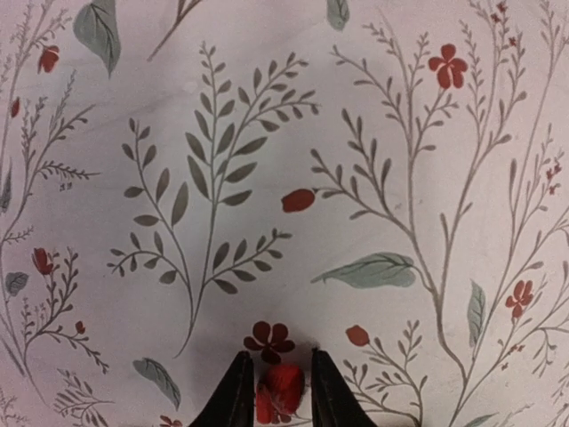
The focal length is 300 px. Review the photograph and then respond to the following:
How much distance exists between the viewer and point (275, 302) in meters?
0.091

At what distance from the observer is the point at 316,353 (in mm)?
88

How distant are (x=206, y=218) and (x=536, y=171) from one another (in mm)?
112

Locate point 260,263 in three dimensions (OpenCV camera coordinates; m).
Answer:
(-0.006, 0.016, 0.089)

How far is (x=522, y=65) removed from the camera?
2.90 inches

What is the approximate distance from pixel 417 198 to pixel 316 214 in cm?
3.0

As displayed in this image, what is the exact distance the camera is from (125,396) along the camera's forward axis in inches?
4.04

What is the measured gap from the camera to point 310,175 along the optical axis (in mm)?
84

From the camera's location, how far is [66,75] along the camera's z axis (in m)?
0.080

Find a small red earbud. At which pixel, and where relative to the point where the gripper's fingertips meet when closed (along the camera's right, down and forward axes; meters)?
(280,393), offset (-0.001, 0.012, -0.002)

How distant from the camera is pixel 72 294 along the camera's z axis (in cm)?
9.4

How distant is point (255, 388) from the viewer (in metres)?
0.097

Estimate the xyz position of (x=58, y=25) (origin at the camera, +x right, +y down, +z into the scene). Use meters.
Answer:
(-0.083, -0.068, 0.077)

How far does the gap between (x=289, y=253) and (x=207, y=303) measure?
31mm

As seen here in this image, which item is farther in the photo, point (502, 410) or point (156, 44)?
point (502, 410)

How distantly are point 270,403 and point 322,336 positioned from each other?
0.111 ft

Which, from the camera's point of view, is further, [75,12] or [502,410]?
[502,410]
